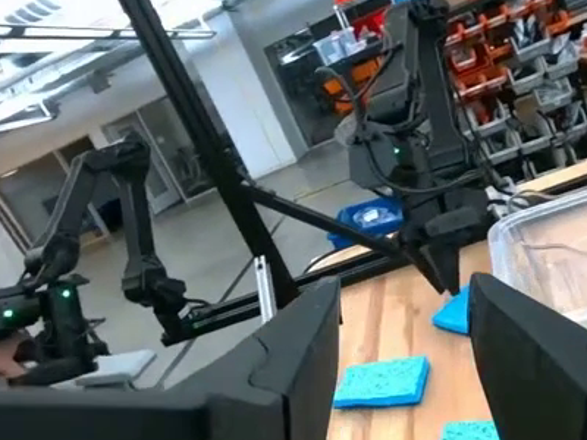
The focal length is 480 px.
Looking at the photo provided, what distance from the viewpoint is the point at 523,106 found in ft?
6.835

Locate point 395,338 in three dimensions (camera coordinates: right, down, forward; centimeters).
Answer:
(13.5, 15.5, 61.1)

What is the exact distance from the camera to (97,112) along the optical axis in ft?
17.077

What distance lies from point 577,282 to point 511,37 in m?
1.904

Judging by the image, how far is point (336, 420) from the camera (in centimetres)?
52.3

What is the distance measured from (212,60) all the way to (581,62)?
4.143 meters

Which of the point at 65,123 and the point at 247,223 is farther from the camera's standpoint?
the point at 65,123

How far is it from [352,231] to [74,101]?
16.859 ft

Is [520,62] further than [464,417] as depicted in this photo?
Yes

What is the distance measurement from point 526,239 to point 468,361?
15.8 centimetres

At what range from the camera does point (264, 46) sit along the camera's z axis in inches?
205.05

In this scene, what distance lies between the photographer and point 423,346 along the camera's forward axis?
1.855 feet

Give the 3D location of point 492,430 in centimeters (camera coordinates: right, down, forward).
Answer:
(17.0, 18.1, 38.8)

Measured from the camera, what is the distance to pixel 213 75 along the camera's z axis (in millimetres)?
5380

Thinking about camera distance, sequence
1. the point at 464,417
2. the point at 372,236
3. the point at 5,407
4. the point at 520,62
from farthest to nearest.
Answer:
the point at 520,62 → the point at 372,236 → the point at 464,417 → the point at 5,407

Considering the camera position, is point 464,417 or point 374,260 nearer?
point 464,417

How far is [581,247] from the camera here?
0.411m

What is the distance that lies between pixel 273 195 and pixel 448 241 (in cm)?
34.4

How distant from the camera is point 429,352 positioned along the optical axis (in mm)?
552

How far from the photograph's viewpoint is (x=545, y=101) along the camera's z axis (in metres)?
1.999

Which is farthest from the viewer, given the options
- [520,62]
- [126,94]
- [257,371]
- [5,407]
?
[126,94]

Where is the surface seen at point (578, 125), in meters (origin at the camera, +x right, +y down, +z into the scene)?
(1.319, -0.438, 2.026)

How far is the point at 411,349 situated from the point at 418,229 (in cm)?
14.9
